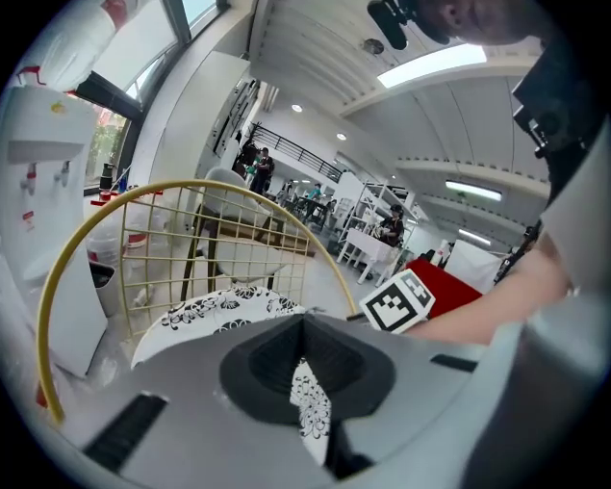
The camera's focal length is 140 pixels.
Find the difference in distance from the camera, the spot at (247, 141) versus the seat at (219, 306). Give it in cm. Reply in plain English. Estimated 206 centimeters.
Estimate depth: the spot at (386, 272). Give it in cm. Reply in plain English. Depth: 240 centimeters.
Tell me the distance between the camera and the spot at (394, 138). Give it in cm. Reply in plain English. 241 centimeters.
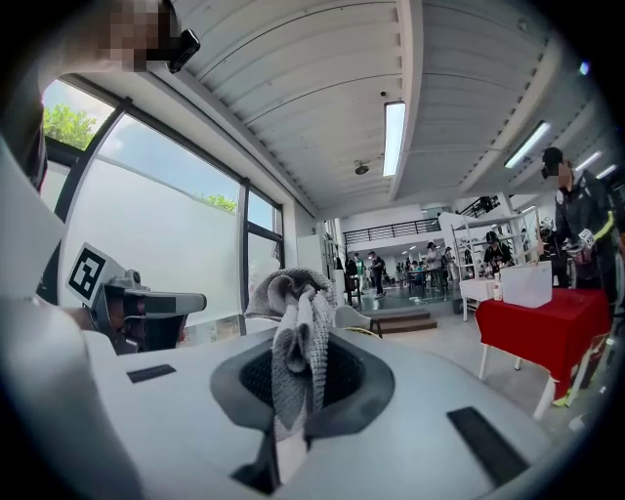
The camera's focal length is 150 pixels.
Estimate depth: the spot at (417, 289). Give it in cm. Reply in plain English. Depth: 399 centimeters.
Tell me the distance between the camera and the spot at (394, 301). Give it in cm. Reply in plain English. 365 centimeters.
